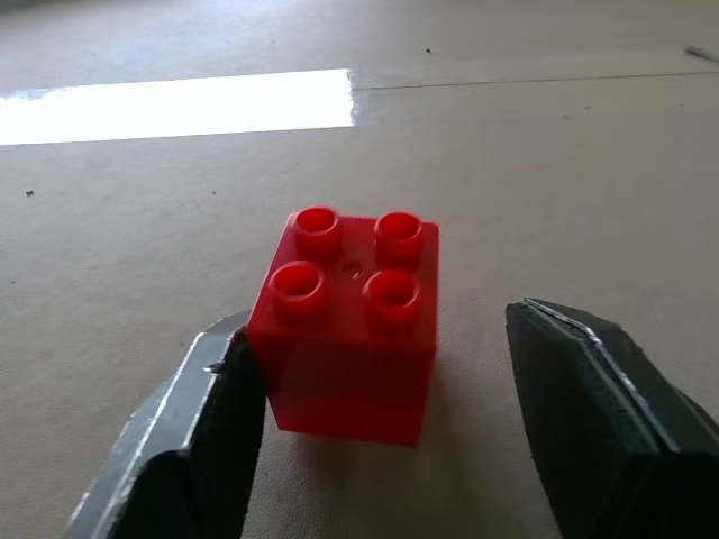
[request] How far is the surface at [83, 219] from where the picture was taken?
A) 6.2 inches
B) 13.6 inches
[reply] A)
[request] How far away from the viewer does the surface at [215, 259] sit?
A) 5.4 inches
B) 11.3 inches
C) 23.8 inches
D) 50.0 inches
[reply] A)
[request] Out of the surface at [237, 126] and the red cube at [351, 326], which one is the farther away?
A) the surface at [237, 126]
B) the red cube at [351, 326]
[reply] A)
